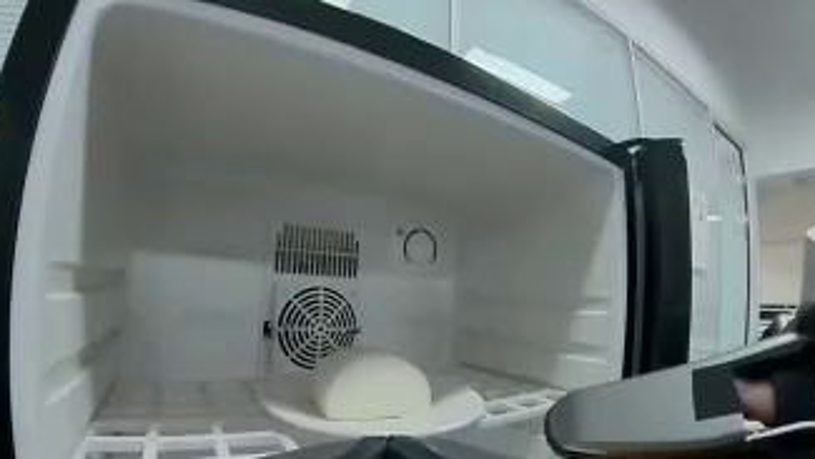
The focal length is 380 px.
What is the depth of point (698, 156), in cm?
187.6
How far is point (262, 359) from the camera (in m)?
0.332
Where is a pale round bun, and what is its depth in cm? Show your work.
Location: (354, 382)
Endpoints: (312, 385), (430, 385)
Apparent size = 430 − 312 = 118 px
Actual size ≈ 7.4 cm
Depth = focal length × actual size / apparent size = 380 × 7.4 / 118 = 23.8 cm
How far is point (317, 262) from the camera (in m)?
0.367
